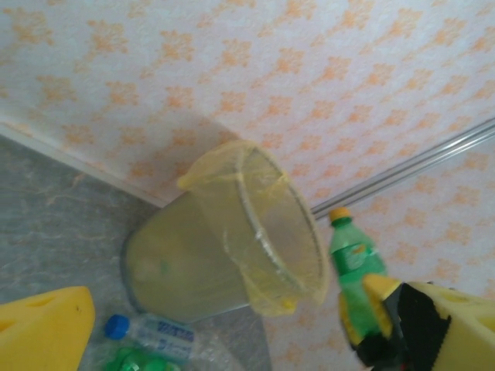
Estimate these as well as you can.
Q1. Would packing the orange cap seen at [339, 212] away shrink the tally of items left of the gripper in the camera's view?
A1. No

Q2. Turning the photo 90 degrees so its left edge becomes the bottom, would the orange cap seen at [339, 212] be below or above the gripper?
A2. Above

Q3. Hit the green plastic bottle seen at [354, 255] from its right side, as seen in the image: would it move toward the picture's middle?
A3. Yes

